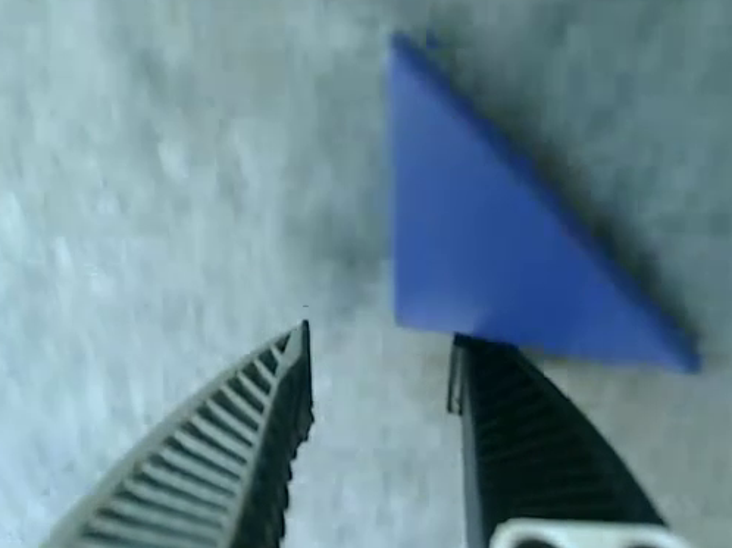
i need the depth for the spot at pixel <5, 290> 7.4 inches
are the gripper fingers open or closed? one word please open
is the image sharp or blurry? pretty blurry and low quality
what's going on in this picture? two dark ribbed gripper fingers are reaching toward a flat blue triangle on a mottled grey surface.
